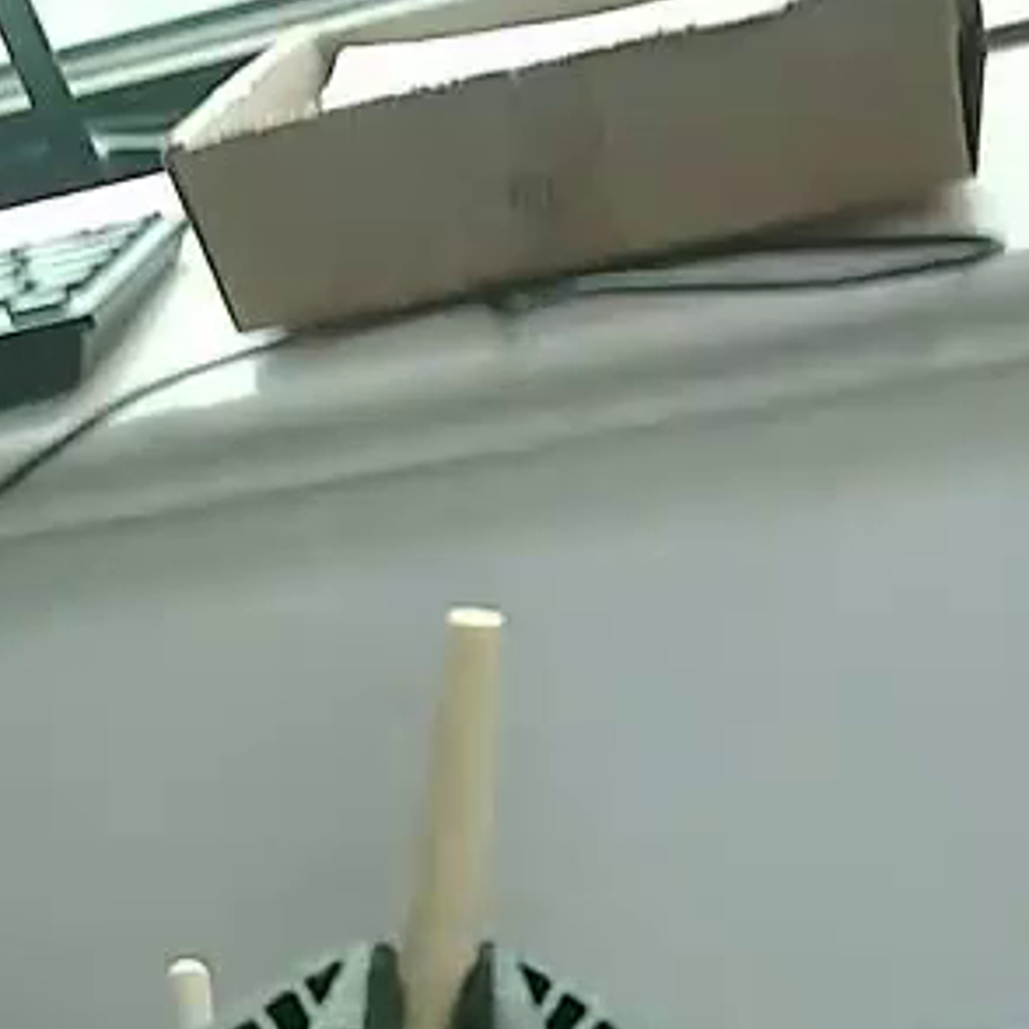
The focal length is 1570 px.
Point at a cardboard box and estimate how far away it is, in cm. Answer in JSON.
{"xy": [817, 106], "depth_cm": 34.7}
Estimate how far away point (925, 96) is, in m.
0.343
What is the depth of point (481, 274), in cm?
38.2
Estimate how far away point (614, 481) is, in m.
0.411
